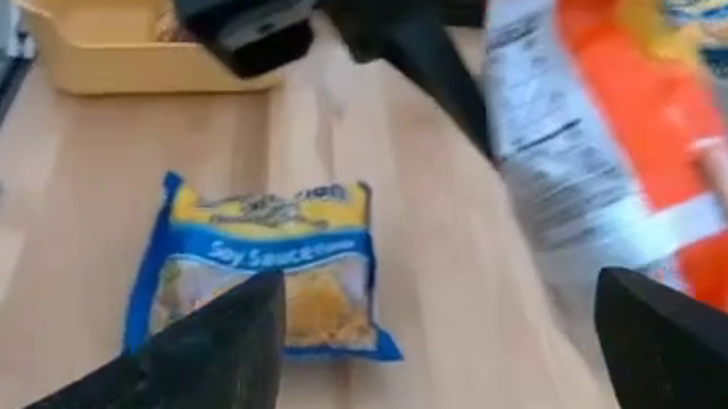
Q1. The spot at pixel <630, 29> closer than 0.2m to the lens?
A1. Yes.

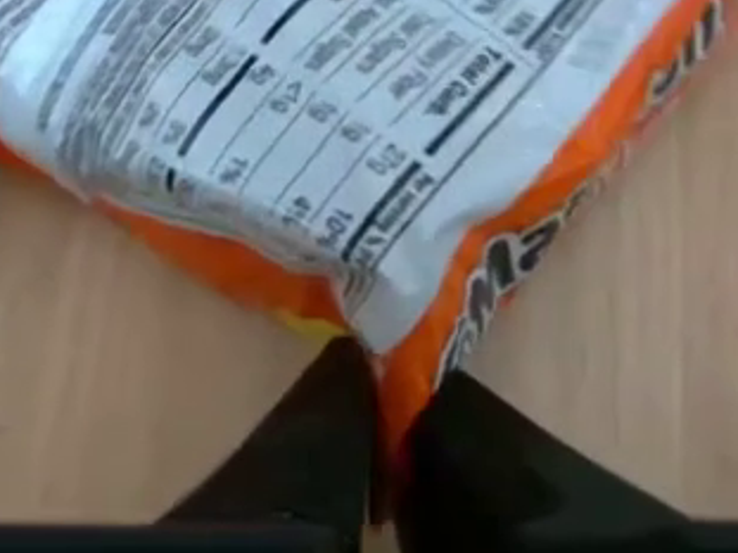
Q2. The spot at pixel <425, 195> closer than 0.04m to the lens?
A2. No.

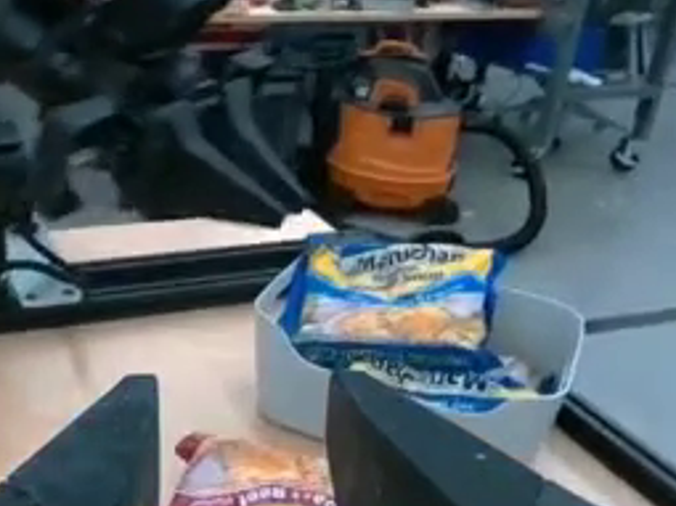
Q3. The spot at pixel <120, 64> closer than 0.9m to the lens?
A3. Yes.

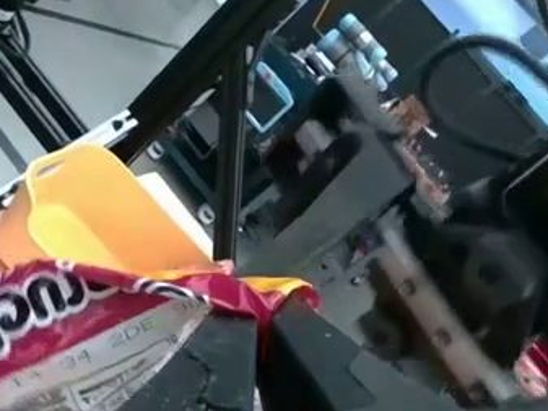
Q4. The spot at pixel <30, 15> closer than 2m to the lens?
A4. No.

